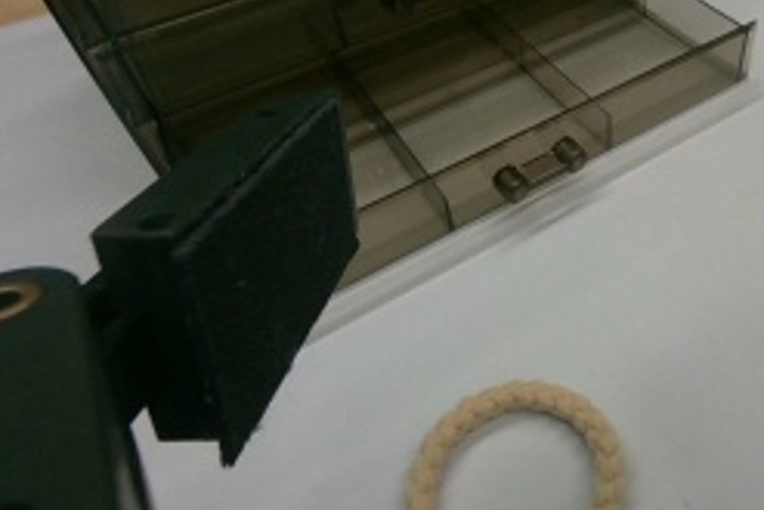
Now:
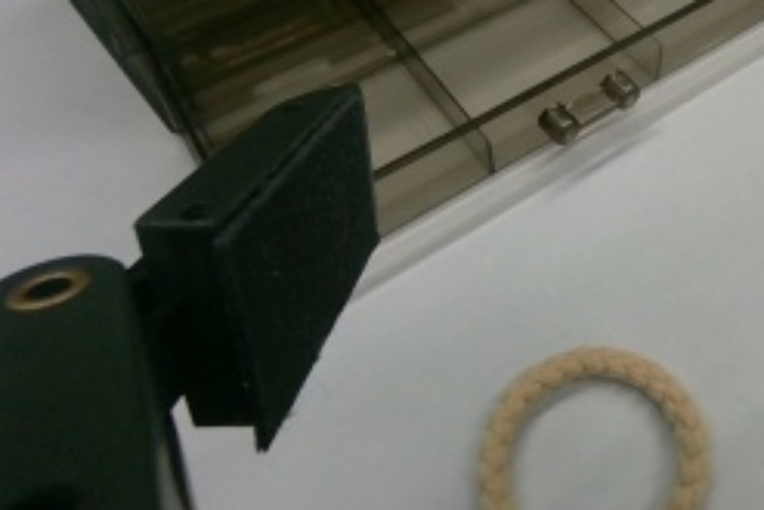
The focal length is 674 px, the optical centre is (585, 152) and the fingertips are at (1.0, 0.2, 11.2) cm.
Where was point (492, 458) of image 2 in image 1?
[420, 479]
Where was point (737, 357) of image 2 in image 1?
[662, 392]
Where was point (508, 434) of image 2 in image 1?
[439, 458]
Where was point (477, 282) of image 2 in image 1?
[428, 325]
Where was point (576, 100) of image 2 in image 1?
[528, 162]
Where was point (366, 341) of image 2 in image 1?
[321, 376]
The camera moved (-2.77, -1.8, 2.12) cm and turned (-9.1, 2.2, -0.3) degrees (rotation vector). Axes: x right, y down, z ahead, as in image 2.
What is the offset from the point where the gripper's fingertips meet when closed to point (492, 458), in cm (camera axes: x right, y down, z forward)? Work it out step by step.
Match in image 1: (420, 479)
Lens distortion: small
Corrected for the turn = (420, 479) rotated by (9.1, -2.2, 0.3) degrees = (402, 357)
Parallax in y = 357 - 458 = -101 px
Pixels from centre = 357 - 152 = 205 px
Depth = (focal length * move down - pixels from centre * move ahead) / parallax = (674 * (-1.8) - 205 * 2.12) / (-101) = (-1213.2 - 434.6) / (-101) = -1647.8 / (-101) = 16.3 cm
Right of the camera = (x - centre x) * depth / focal length = (492 - 585) * 16.3 / 674 = -2.2 cm
Down from the camera = (y - centre y) * depth / focal length = (458 - 152) * 16.3 / 674 = 7.4 cm
Offset = (right, down, depth) - fingertips = (-2.2, 7.4, 16.3) - (1.0, 0.2, 11.2) = (-3.2, 7.2, 5.1) cm
Between the fingers? no
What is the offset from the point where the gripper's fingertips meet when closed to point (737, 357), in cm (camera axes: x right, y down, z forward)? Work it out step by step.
Match in image 1: (662, 392)
Lens distortion: small
Corrected for the turn = (662, 392) rotated by (9.1, -2.2, 0.3) degrees = (632, 277)
Parallax in x = 632 - 737 = -105 px
Pixels from centre = 632 - 585 = 47 px
Depth = (focal length * move right - pixels from centre * move ahead) / parallax = (674 * (-2.77) - 47 * 2.12) / (-105) = (-1866.98 - 99.64) / (-105) = -1966.62 / (-105) = 18.7 cm
Right of the camera = (x - centre x) * depth / focal length = (737 - 585) * 18.7 / 674 = 4.2 cm
Down from the camera = (y - centre y) * depth / focal length = (357 - 152) * 18.7 / 674 = 5.7 cm
Offset = (right, down, depth) - fingertips = (4.2, 5.7, 18.7) - (1.0, 0.2, 11.2) = (3.2, 5.5, 7.5) cm
Between the fingers? no
